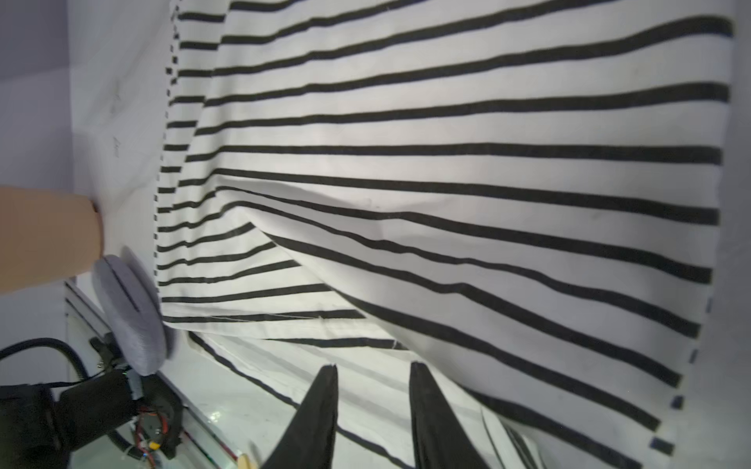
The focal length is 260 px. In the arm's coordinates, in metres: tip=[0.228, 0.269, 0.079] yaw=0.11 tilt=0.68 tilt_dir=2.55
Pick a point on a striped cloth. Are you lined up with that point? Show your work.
Striped cloth: at (439, 174)
Spot straight below the gripper: (419, 326)
Error right in the picture ~ 0.007 m
Error up in the picture ~ 0.074 m
Picture right, in the arm's axes = (cos(yaw), sin(yaw)) = (cos(0.11), sin(0.11)) = (0.994, 0.110)
Picture up, in the arm's axes = (-sin(yaw), cos(yaw)) = (-0.110, 0.994)
Move = error right * picture right + error up * picture up = 0.007 * (0.994, 0.110) + 0.074 * (-0.110, 0.994) = (-0.001, 0.074) m
Goal = tip + move = (0.228, 0.269) + (-0.001, 0.074) = (0.227, 0.343) m
Distance to move = sqrt((-0.001)**2 + 0.074**2) = 0.074 m
Lined up (within 0.02 m)? 0.074 >= 0.02, so no
